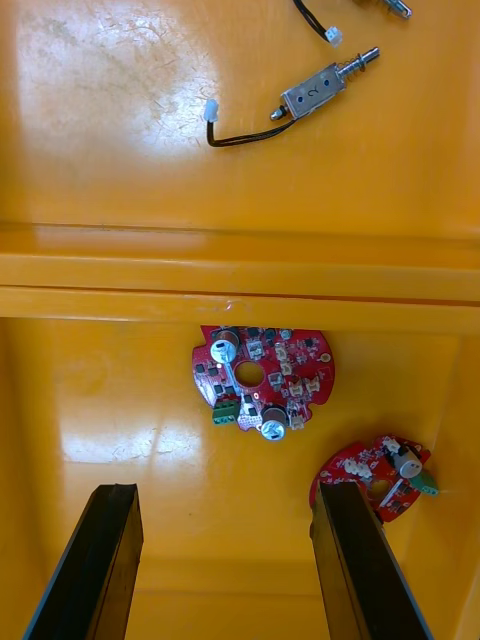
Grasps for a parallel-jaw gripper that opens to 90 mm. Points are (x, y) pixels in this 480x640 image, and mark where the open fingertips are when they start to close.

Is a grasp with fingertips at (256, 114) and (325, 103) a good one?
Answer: No

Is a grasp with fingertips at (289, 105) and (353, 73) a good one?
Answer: No

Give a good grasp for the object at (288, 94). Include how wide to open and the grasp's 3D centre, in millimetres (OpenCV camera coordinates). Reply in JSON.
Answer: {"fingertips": [[305, 56], [336, 122]], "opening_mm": 37, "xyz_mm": [48, -117, 207]}

